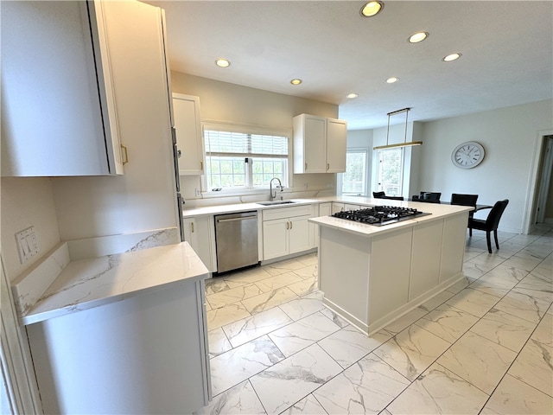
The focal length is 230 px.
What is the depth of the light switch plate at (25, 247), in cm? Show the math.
Endpoints: (23, 229), (30, 259)
True size ≈ 13.0 cm
Apparent size = √((30 - 23)² + (259 - 229)²) = 31 px
Distance = focal length · true size / apparent size = 230 · 13.0 / 31 = 96.5 cm
